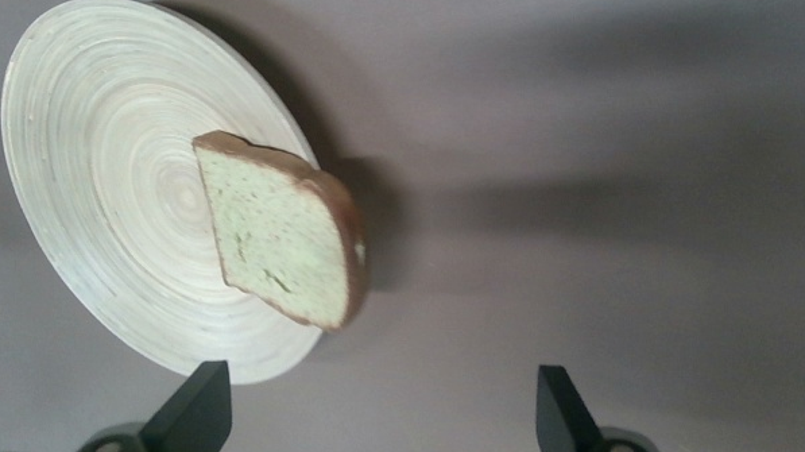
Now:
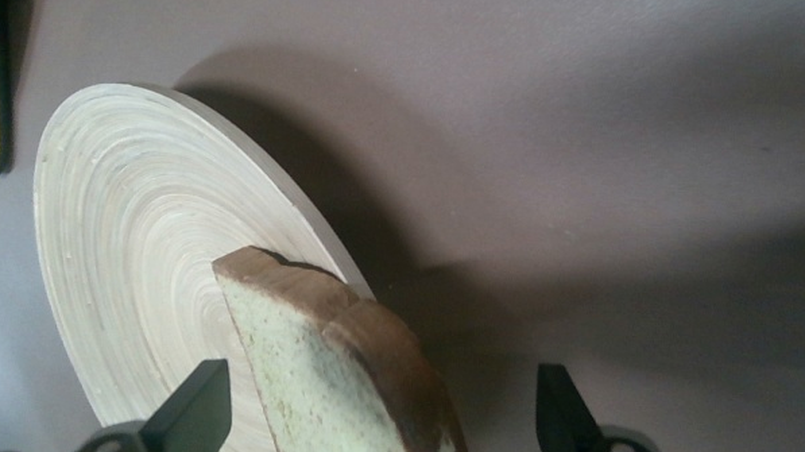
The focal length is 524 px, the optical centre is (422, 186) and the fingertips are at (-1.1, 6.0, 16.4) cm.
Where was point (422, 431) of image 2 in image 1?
[349, 237]
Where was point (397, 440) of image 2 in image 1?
[337, 240]
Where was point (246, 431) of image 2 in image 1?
[184, 263]
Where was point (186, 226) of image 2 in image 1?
[159, 109]
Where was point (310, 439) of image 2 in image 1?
[264, 252]
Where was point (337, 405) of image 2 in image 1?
[296, 226]
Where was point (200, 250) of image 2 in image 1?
[168, 128]
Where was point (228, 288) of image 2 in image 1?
[207, 157]
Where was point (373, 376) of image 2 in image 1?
[329, 208]
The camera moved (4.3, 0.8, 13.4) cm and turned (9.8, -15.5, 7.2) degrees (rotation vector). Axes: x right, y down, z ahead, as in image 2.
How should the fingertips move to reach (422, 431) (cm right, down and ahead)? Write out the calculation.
In image 1: (349, 237)
Lens distortion: small
With the camera's turn undone = (349, 237) rotated by (-9.8, 15.5, -7.2) degrees = (505, 330)
Shift in y = 330 − 431 = -101 px
Pixels from centre = 330 − 186 = 144 px
Depth = (focal length × move down − pixels from centre × move ahead) / shift = (524 × 0.8 − 144 × 13.4) / (-101) = (419.2 − 1929.6) / (-101) = -1510.4 / (-101) = 15.0 cm
Right of the camera = (x − centre x) × depth / focal length = (422 − 422) × 15.0 / 524 = 0.0 cm
Down from the camera = (y − centre y) × depth / focal length = (431 − 186) × 15.0 / 524 = 7.0 cm
Offset = (right, down, depth) − fingertips = (0.0, 7.0, 15.0) − (-1.1, 6.0, 16.4) = (1.1, 1.0, -1.4) cm
Would closing now pinch that exact spot? yes
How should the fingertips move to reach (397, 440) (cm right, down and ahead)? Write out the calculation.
In image 1: (337, 240)
Lens distortion: small
With the camera's turn undone = (337, 240) rotated by (-9.8, 15.5, -7.2) degrees = (493, 334)
Shift in y = 334 − 440 = -106 px
Pixels from centre = 334 − 186 = 148 px
Depth = (focal length × move down − pixels from centre × move ahead) / shift = (524 × 0.8 − 148 × 13.4) / (-106) = (419.2 − 1983.2) / (-106) = -1564 / (-106) = 14.8 cm
Right of the camera = (x − centre x) × depth / focal length = (397 − 422) × 14.8 / 524 = -0.7 cm
Down from the camera = (y − centre y) × depth / focal length = (440 − 186) × 14.8 / 524 = 7.2 cm
Offset = (right, down, depth) − fingertips = (-0.7, 7.2, 14.8) − (-1.1, 6.0, 16.4) = (0.4, 1.2, -1.6) cm
Would closing now pinch that exact spot? maybe
